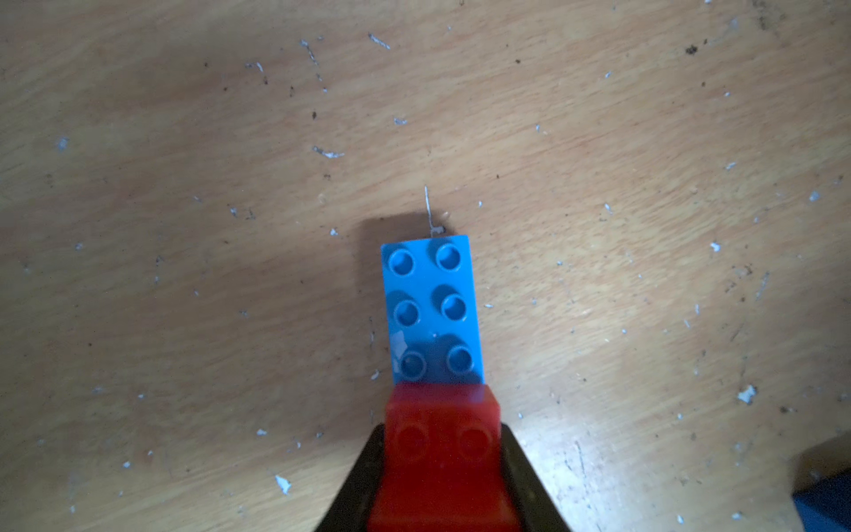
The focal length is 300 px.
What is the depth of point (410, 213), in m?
0.122
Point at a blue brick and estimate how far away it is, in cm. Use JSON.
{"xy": [430, 289], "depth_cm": 9.4}
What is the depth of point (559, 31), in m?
0.126
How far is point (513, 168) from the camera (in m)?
0.123
